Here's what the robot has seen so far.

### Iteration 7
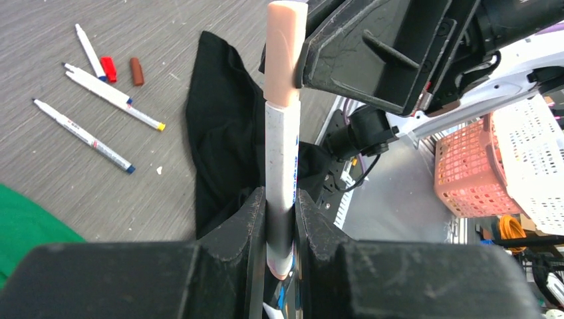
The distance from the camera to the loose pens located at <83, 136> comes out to 33 cm.

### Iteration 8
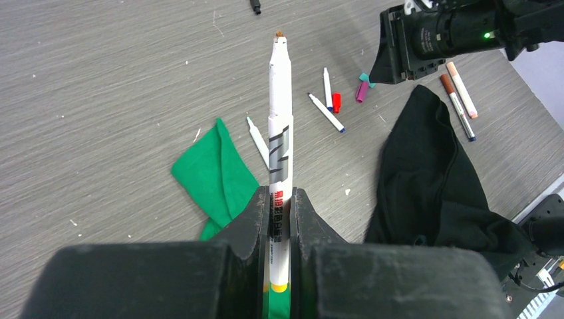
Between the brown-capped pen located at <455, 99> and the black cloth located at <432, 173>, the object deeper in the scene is the brown-capped pen.

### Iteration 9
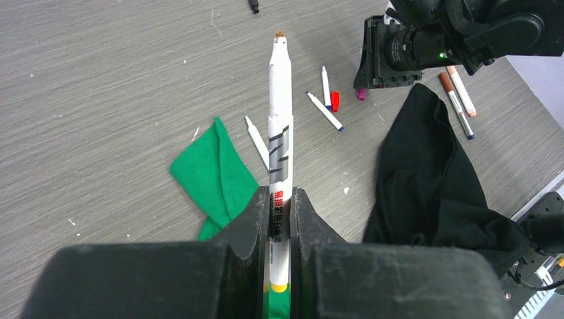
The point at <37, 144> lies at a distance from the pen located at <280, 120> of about 40 cm.
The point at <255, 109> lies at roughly 45 cm from the camera.
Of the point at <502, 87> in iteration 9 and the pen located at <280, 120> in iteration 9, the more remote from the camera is the point at <502, 87> in iteration 9.

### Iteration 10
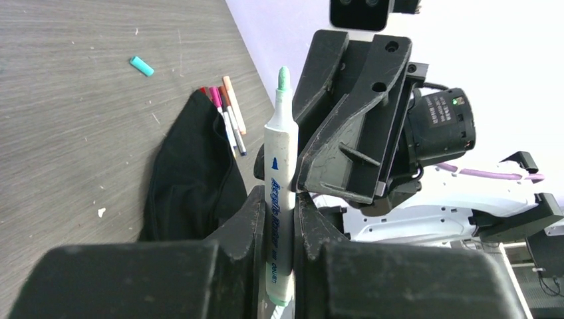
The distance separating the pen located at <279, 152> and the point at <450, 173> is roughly 31 cm.
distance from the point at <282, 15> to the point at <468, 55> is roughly 42 cm
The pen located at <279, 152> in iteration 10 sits 10 cm from the camera.

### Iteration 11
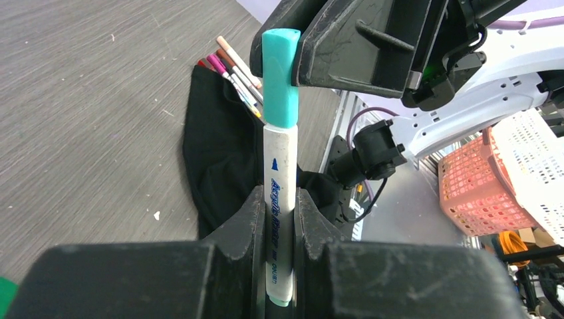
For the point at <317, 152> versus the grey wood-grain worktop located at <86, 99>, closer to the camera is the grey wood-grain worktop located at <86, 99>.
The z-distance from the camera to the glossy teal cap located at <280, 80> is 9 cm.
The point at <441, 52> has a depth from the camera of 23 cm.

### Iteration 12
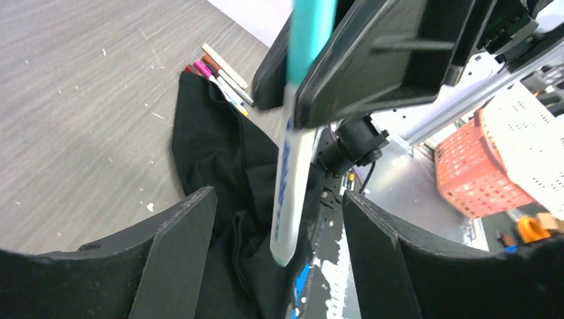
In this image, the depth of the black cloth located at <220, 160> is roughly 44 cm.
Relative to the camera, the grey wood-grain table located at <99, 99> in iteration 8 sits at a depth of 40 cm.
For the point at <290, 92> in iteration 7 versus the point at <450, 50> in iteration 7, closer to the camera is the point at <290, 92> in iteration 7.
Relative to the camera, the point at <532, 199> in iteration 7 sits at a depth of 63 cm.
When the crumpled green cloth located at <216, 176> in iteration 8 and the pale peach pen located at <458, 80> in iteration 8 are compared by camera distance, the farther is the pale peach pen.
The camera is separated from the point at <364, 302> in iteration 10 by 3 cm.
